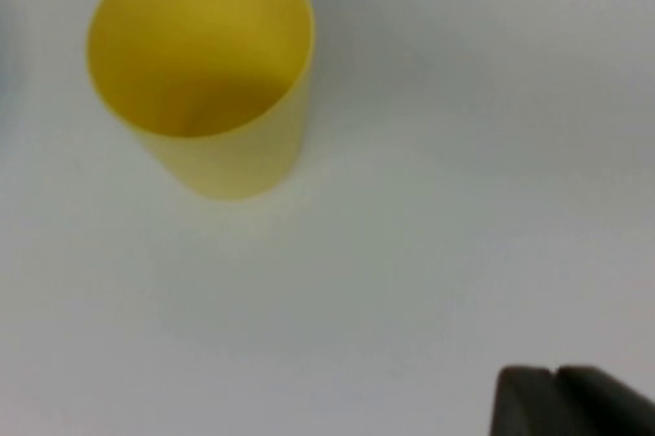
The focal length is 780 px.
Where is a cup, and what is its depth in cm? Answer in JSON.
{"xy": [203, 67], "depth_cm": 33.0}
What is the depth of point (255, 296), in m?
0.324
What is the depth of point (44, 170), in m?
0.354
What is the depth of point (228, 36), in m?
0.316
